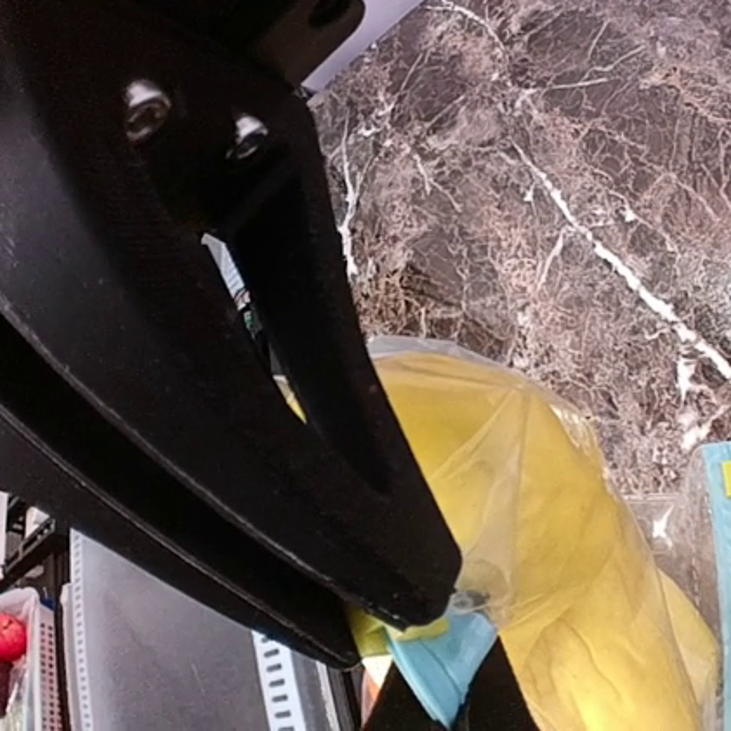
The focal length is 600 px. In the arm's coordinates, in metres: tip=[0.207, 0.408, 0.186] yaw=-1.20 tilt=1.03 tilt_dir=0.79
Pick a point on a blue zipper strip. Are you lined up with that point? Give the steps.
Blue zipper strip: at (730, 514)
Going straight down, the gripper lands at: (451, 617)
Gap right in the picture ≈ 0.026 m
Gap up in the picture ≈ 0.026 m
Picture right, in the arm's axes = (cos(yaw), sin(yaw)) = (cos(-1.20), sin(-1.20)) = (0.362, -0.932)
Picture up, in the arm's axes = (-sin(yaw), cos(yaw)) = (0.932, 0.362)
Move = gap right × picture right + gap up × picture up = 0.026 × (0.362, -0.932) + 0.026 × (0.932, 0.362) = (0.034, -0.015) m
New position = tip + move = (0.207, 0.408) + (0.034, -0.015) = (0.241, 0.393) m
Length of the move = √(0.034² + (-0.015)²) = 0.037 m
Lined up (within 0.02 m)? 0.037 ≥ 0.02, so no
